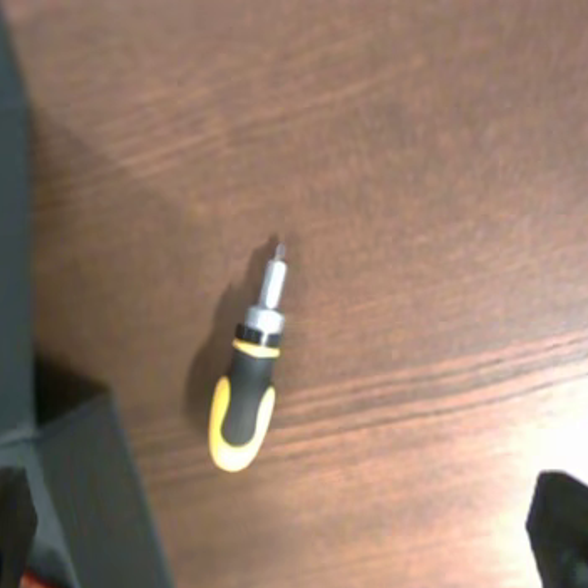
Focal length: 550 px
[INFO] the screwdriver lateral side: Left.
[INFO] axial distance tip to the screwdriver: 0.153 metres.
